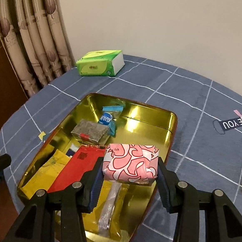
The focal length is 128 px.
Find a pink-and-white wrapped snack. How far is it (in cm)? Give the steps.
Position in the image: (131, 165)
Endpoints: (103, 161), (157, 165)
Span in pixels = sqrt((157 - 103)^2 + (165 - 161)^2) = 54 px
Real span ≈ 4.6 cm
Depth = focal length * real span / span in pixels = 128 * 4.6 / 54 = 10.9 cm
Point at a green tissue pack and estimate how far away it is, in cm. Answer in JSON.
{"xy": [100, 66], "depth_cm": 34.6}
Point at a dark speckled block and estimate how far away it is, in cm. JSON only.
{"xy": [89, 132], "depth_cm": 20.6}
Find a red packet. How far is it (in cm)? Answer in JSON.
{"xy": [76, 165], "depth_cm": 16.0}
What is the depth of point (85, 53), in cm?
65.0
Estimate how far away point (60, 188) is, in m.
0.13
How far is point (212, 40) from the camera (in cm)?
25.1
